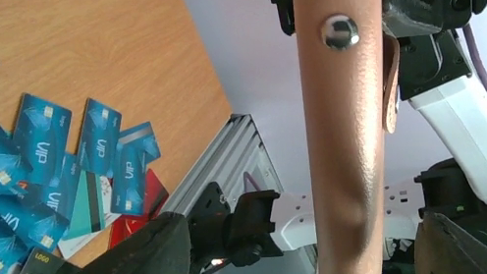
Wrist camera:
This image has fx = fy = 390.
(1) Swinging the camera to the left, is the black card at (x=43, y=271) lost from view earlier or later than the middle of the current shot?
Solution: later
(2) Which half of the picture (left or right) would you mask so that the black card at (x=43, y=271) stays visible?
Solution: right
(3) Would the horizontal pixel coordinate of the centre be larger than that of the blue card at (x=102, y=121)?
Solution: yes
